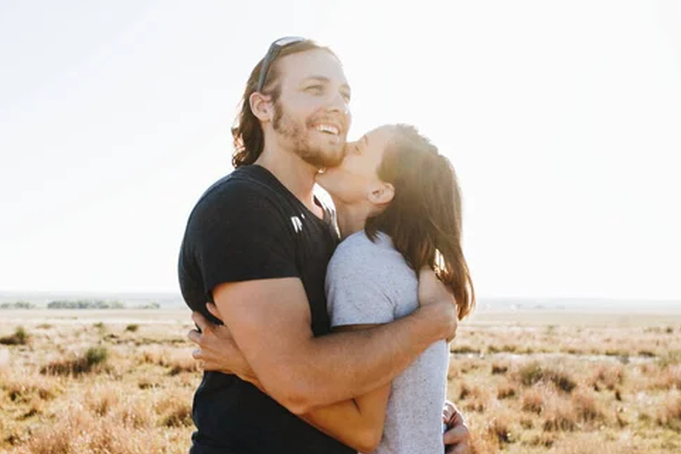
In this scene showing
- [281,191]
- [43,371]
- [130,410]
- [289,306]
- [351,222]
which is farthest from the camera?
[43,371]

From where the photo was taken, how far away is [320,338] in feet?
8.17

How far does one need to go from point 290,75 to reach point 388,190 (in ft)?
2.31

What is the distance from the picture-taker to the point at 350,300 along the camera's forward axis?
2.71m

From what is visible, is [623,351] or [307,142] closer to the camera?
[307,142]

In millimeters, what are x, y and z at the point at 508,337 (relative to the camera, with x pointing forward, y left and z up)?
(36221, -8394, -5503)

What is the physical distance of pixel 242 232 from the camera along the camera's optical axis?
8.16ft

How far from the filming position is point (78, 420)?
31.3 feet

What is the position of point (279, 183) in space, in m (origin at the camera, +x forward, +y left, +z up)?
(3.07, 0.26, 0.19)

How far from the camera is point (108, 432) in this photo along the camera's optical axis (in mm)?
8957

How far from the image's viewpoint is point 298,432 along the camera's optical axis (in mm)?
2665

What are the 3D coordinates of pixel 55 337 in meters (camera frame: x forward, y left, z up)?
(28.35, 11.42, -4.43)

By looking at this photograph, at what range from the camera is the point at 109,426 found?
30.1ft

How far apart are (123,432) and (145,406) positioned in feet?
8.16

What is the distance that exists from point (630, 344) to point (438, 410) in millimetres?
32113

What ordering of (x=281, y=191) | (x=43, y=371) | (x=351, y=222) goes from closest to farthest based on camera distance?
(x=281, y=191), (x=351, y=222), (x=43, y=371)

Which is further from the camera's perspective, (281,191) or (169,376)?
(169,376)

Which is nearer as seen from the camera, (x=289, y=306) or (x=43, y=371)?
(x=289, y=306)

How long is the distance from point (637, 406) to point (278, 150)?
13280 mm

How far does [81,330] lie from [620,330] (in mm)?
37133

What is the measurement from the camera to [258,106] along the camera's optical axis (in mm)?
3404

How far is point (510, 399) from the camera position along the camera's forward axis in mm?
14777

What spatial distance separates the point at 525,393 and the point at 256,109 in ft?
40.4
